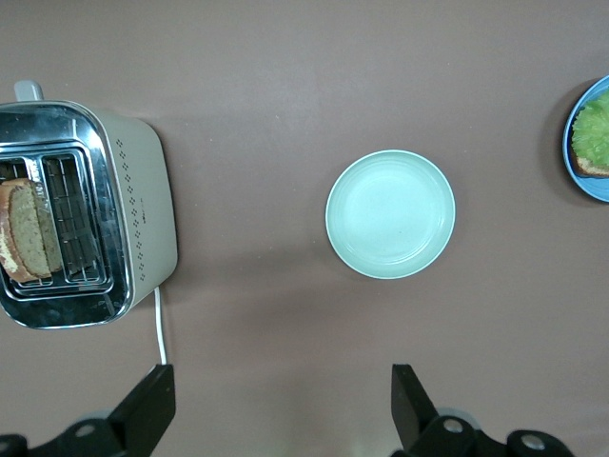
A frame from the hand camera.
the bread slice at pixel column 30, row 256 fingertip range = 35 centimetres
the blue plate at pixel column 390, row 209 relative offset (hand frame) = 14 centimetres right; 6 centimetres up; 42 centimetres forward
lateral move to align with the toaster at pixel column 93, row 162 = 21 centimetres left
